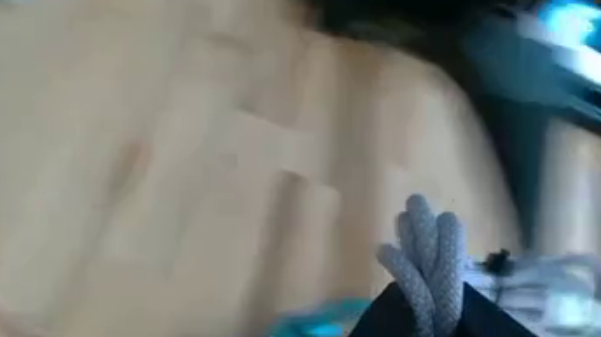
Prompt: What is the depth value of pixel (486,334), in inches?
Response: About 3.0 inches

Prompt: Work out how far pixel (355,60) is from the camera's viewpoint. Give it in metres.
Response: About 0.535 metres

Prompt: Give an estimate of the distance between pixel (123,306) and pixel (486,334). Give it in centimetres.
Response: About 28.0 centimetres

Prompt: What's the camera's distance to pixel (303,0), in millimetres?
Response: About 557 millimetres

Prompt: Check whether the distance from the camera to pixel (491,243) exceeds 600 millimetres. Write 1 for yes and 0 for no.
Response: 0

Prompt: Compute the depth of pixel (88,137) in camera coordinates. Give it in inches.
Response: About 15.0 inches

